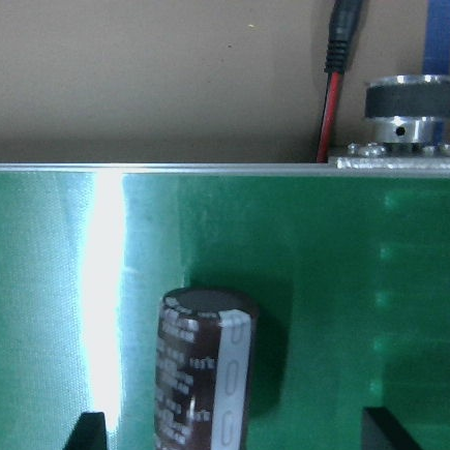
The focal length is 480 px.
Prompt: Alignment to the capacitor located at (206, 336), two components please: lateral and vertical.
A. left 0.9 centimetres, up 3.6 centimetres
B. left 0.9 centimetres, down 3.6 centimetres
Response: A

